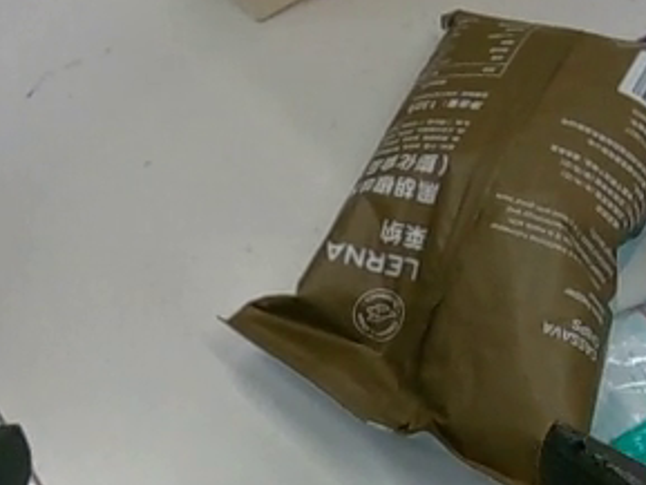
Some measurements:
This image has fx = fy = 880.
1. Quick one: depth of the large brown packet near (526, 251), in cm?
38.3
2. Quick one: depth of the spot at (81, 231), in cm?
50.8
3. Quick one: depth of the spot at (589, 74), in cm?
42.8
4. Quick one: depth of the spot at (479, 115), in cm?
42.6
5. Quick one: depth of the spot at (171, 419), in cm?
45.3
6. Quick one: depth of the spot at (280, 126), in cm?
53.8
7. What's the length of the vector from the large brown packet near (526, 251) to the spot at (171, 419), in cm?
20.1
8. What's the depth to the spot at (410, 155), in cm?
42.6
